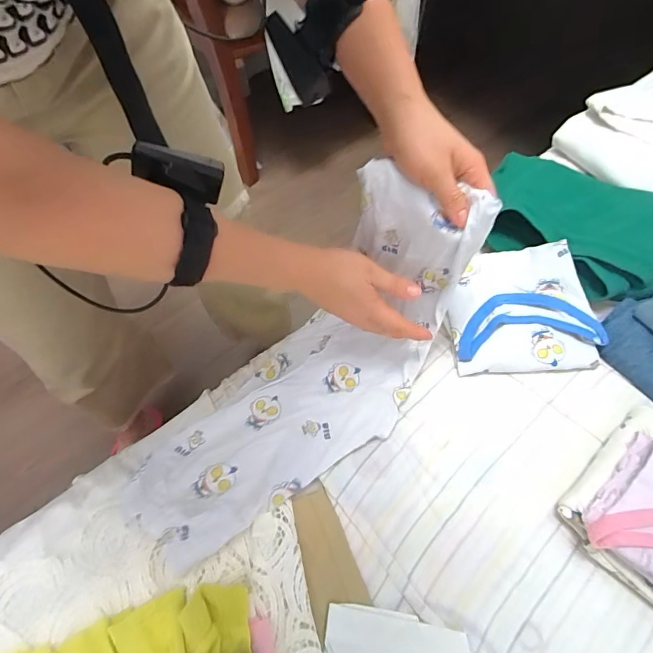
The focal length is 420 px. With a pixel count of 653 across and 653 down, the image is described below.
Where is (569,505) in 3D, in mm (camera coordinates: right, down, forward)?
(228, 168, 392)

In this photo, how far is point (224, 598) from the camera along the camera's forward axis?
14.45 inches

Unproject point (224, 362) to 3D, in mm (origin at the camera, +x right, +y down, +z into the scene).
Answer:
(-267, 93, 1096)

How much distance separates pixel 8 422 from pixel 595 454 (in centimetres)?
123.4

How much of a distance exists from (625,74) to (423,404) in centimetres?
78.5

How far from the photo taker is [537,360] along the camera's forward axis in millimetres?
475

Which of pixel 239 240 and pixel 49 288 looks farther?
pixel 49 288

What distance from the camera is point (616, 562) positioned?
366 millimetres

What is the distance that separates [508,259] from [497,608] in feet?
1.250

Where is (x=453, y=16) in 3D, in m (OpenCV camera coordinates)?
(0.304, -0.744, 1.003)

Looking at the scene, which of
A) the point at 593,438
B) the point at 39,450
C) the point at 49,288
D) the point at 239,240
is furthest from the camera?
the point at 39,450

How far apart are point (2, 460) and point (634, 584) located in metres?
1.230

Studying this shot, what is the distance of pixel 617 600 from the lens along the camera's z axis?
0.374 m

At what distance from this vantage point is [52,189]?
245 millimetres

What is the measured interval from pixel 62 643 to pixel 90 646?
0.094 feet

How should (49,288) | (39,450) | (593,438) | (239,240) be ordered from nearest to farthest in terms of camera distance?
(239,240) → (593,438) → (49,288) → (39,450)

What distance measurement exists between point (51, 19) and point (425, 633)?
57.9cm

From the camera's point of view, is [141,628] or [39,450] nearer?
[141,628]

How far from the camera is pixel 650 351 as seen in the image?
1.482 ft

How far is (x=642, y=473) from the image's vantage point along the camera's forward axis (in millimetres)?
365

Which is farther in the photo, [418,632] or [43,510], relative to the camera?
[43,510]

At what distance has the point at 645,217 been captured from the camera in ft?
1.753

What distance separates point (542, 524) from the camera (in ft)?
1.336
